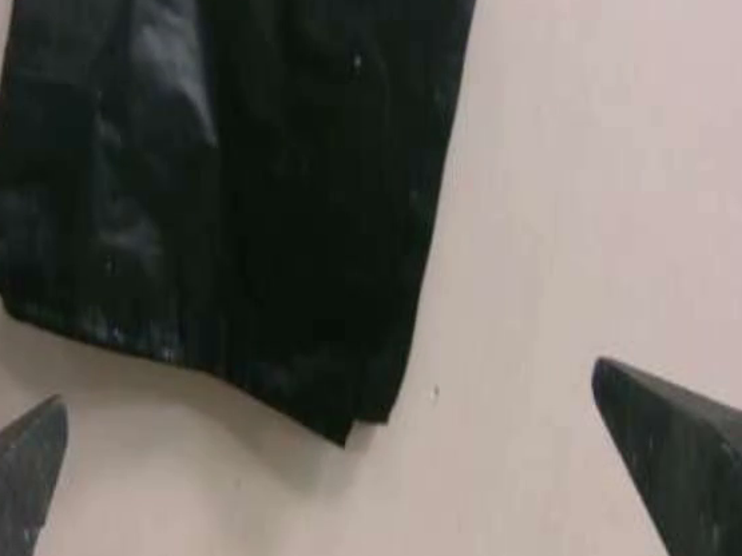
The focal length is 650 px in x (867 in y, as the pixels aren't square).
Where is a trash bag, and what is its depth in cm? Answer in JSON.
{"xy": [238, 31], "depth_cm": 44.2}
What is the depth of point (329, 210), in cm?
44.9
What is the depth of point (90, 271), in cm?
46.7
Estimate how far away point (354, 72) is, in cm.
43.2
